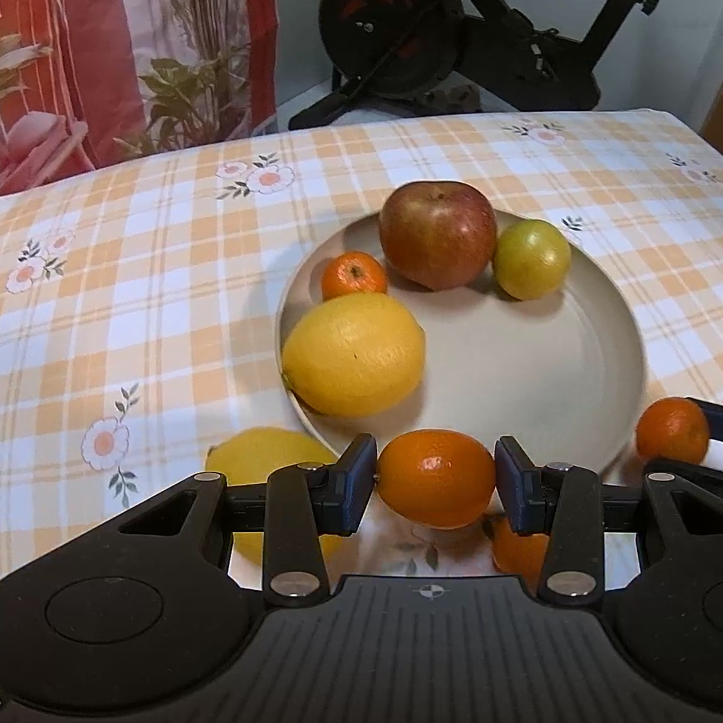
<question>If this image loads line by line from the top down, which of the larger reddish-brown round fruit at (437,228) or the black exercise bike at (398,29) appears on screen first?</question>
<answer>the black exercise bike</answer>
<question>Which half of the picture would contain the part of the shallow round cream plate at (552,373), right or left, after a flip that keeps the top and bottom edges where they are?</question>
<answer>left</answer>
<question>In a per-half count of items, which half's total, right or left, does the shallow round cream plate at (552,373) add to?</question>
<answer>right</answer>
